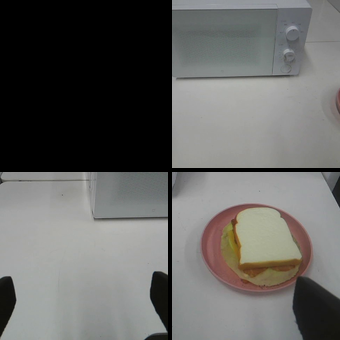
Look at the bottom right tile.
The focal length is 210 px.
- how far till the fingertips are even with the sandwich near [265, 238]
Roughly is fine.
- 26 cm
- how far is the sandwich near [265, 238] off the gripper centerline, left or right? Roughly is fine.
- Right: 7 cm
